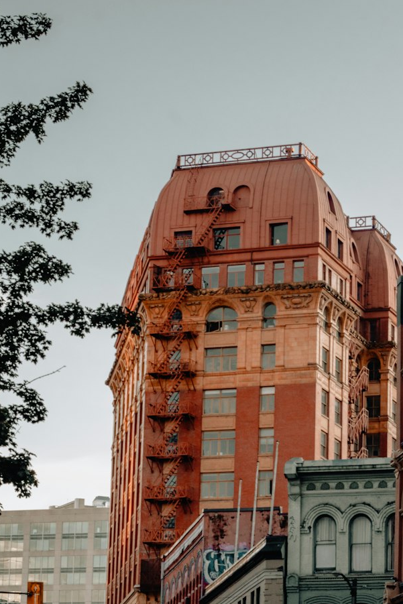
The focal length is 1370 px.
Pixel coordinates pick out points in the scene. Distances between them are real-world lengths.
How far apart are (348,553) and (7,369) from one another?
131 feet

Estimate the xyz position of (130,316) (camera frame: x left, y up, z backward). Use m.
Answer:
(1.30, -0.26, -25.17)

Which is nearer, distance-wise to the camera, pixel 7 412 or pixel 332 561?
pixel 7 412

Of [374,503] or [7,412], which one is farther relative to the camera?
[374,503]

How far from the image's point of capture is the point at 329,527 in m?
62.2

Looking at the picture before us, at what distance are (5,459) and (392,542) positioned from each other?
40.7 meters

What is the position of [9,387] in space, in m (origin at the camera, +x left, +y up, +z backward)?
(3.32, -1.47, -23.83)

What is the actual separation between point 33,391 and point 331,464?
40.0 metres

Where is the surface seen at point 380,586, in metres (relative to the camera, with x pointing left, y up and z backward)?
(-7.77, -12.34, -60.00)

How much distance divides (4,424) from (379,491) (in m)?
40.9

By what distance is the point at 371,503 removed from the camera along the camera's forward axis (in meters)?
61.9

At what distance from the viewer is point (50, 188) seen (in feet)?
81.2

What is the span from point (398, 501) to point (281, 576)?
2121 cm

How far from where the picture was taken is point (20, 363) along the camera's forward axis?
24149 mm

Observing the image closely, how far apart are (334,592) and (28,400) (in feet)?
130

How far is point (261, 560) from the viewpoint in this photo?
205ft

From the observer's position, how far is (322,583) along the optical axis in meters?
61.0

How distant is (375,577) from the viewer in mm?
60203

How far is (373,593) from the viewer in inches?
2364

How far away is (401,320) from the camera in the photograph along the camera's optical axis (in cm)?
4274
